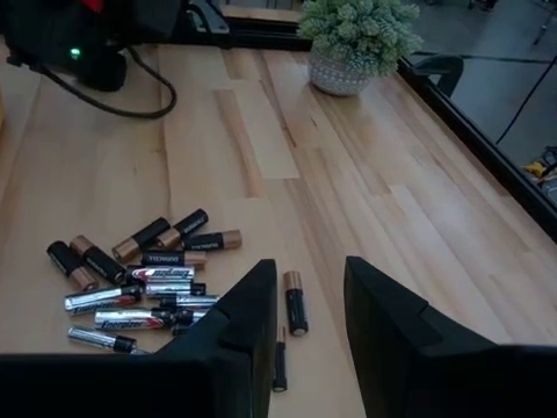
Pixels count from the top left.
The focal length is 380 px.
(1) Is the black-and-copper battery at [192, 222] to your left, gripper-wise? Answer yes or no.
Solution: yes
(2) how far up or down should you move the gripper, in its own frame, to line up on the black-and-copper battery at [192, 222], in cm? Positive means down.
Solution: 6.5
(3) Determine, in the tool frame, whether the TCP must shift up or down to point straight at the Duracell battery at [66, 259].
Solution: down
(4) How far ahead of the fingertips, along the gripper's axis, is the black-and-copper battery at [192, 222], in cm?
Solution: 19.8
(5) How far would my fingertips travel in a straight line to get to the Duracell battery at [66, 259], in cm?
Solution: 22.6
